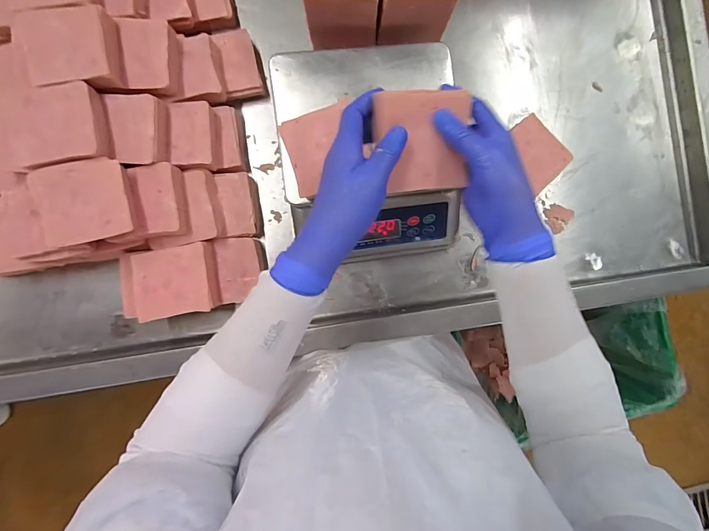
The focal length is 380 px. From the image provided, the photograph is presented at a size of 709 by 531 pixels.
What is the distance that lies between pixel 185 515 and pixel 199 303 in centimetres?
28.5

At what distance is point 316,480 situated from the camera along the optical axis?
0.802 feet

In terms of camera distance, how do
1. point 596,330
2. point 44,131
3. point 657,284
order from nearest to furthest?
point 44,131 < point 657,284 < point 596,330

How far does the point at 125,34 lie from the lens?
491 millimetres

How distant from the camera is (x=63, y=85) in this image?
0.463 meters

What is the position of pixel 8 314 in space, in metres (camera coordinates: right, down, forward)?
(-0.464, 0.062, 0.567)

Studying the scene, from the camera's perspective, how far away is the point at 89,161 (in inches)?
18.53

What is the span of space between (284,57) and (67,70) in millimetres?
259

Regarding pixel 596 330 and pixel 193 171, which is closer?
pixel 193 171

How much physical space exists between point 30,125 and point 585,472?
2.190 feet

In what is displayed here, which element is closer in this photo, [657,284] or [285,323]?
[285,323]

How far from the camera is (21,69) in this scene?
47.3 cm

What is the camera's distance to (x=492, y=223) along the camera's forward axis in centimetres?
34.4

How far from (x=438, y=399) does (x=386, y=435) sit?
8.2 centimetres

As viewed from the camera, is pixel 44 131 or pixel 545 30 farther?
pixel 545 30

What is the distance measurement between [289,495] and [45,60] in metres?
0.545

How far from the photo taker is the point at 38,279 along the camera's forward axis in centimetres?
56.8

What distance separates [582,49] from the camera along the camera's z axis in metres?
0.592

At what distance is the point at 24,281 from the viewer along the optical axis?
0.563m

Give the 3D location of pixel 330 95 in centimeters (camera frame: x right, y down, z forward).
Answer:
(-2.7, -20.9, 45.4)

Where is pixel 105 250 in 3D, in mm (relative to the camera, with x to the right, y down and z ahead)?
(-315, -23, 518)

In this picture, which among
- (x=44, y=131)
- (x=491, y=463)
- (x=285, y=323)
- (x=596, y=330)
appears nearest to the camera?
(x=491, y=463)

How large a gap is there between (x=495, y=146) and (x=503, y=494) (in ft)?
0.870
